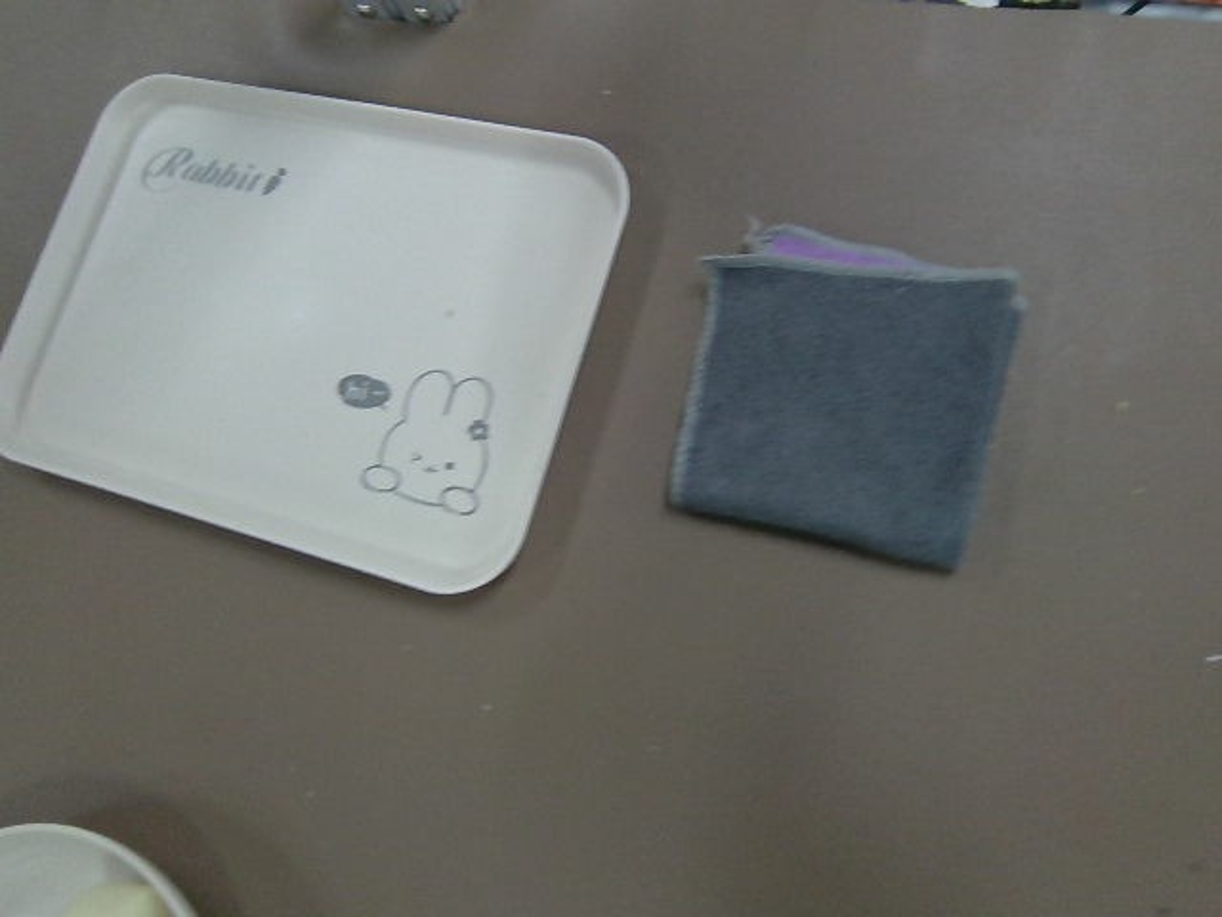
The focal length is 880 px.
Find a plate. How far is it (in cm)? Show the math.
Pixel: (298, 333)
Endpoints: (236, 530), (369, 106)
Apparent size = √((369 - 236)² + (530 - 106)²) = 444 px
True size ≈ 22.6 cm
Depth = focal length · true size / apparent size = 880 · 22.6 / 444 = 44.8 cm
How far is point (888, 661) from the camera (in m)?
0.354
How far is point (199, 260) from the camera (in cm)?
46.4
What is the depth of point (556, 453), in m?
0.401
